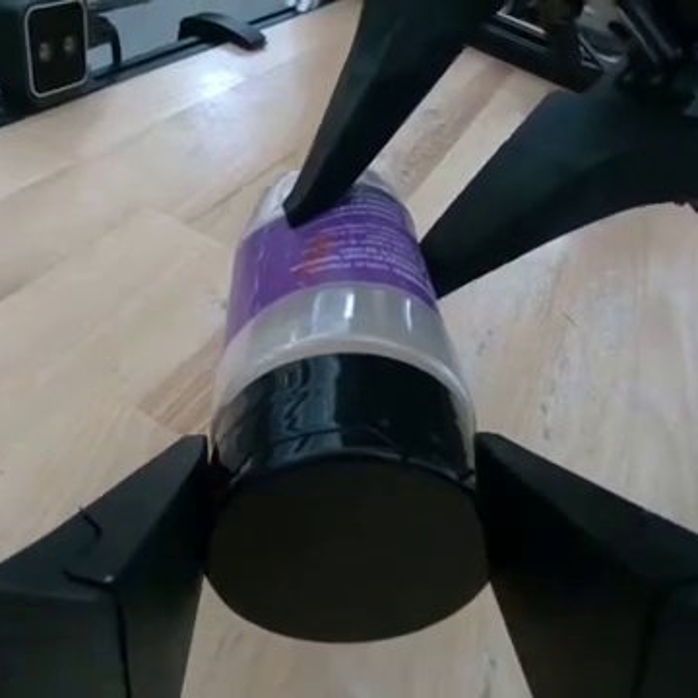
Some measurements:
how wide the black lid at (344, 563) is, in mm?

33 mm

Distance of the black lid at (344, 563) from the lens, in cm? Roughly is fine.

9 cm

